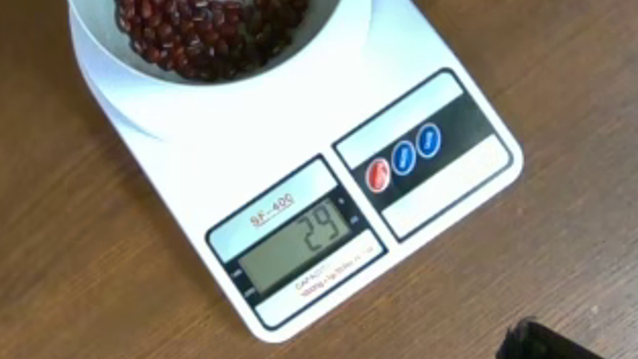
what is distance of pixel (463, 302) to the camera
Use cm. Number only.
33.9
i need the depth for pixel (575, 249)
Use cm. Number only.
34.6
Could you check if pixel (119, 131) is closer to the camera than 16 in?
yes
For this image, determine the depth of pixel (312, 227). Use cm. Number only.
31.7
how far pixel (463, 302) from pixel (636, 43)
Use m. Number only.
0.157
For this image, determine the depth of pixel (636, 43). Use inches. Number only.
14.1
